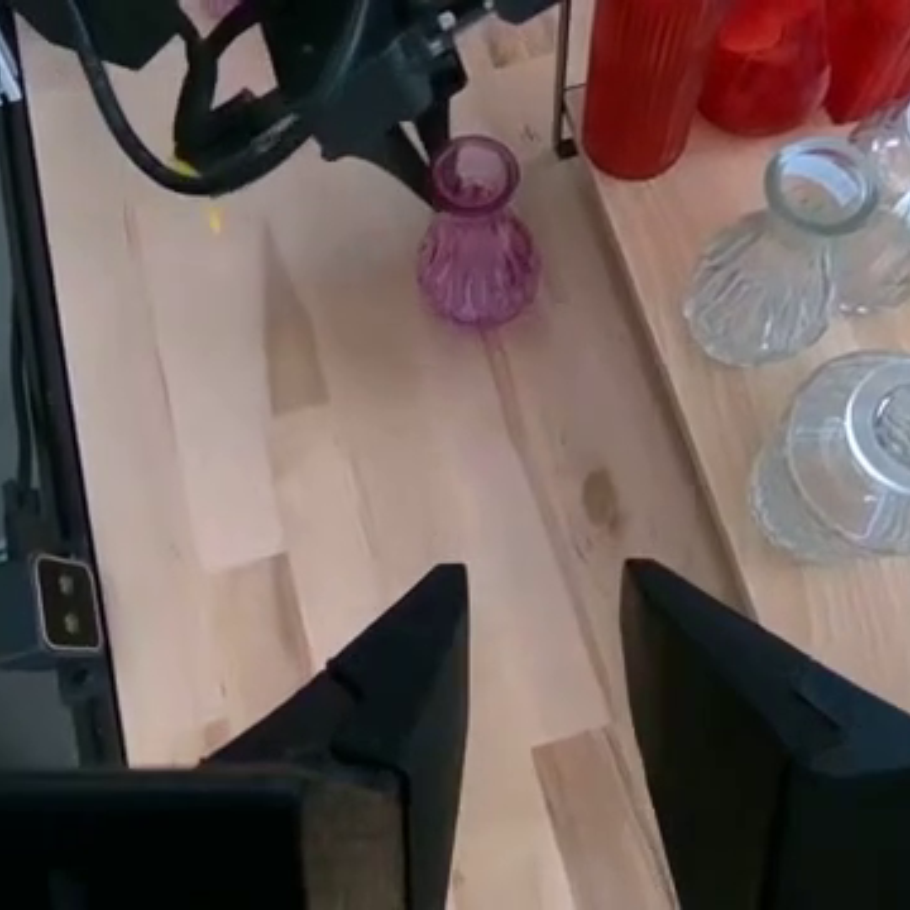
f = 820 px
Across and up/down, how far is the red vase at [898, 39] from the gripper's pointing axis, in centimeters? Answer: Right by 18.5 cm, then up by 10.3 cm.
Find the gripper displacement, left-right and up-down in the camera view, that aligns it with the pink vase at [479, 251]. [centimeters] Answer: Left by 0.6 cm, then up by 0.8 cm.
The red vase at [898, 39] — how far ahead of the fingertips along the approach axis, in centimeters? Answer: Roughly 31.8 cm.
